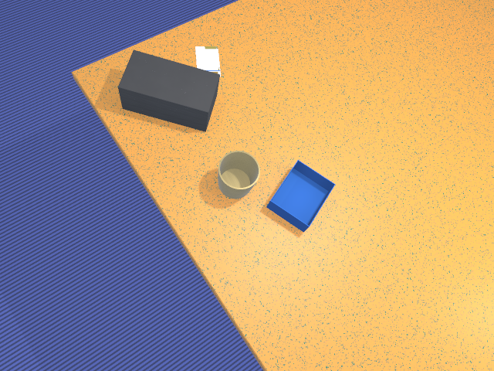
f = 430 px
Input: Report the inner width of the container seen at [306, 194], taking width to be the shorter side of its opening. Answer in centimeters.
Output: 9.0
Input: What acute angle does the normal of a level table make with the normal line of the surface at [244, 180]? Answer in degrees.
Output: 1
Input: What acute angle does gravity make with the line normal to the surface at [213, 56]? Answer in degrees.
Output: 0
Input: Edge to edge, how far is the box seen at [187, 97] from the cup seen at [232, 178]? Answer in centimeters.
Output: 9.2
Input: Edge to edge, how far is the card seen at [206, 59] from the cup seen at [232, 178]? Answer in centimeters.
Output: 22.8
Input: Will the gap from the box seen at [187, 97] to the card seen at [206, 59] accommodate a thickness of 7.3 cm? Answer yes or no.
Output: no
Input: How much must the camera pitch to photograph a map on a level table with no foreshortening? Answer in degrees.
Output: 23
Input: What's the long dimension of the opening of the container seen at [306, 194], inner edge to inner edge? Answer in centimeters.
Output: 11.0
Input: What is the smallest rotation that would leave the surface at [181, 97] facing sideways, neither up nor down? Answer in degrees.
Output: 90
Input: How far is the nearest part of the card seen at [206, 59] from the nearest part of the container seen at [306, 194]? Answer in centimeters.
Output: 27.4
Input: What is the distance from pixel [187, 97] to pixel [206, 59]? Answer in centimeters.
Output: 18.5
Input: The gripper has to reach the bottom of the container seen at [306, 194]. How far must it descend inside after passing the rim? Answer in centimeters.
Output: 4.0
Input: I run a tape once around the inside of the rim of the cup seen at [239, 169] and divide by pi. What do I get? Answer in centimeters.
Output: 7.6
